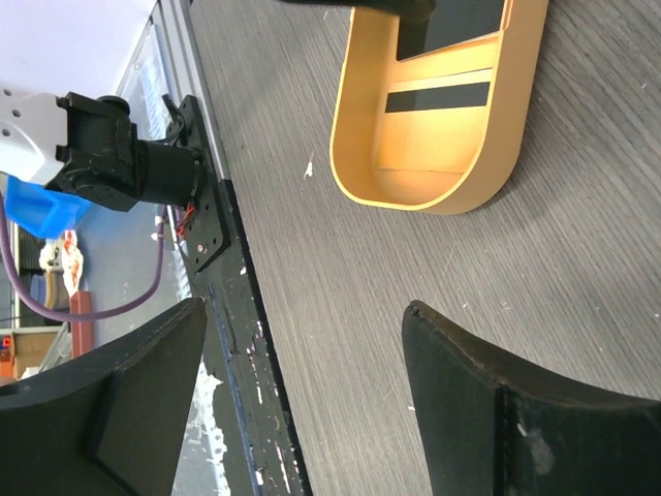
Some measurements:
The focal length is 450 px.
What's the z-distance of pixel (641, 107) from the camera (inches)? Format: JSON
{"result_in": 7.7}
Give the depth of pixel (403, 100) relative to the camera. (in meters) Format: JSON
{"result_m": 0.279}
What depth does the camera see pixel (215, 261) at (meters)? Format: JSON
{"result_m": 0.448}
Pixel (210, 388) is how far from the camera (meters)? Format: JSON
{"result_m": 0.433}
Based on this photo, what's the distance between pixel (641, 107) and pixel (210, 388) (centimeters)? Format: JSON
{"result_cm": 39.8}
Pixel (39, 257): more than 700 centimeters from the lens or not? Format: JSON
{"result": false}
